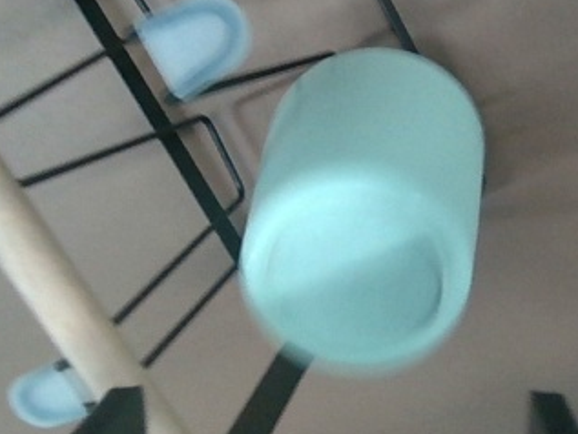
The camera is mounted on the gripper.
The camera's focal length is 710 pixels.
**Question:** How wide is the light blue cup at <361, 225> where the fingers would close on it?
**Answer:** approximately 6 centimeters

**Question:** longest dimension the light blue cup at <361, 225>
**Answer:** approximately 10 centimeters

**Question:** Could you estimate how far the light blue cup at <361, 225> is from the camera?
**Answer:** approximately 17 centimeters

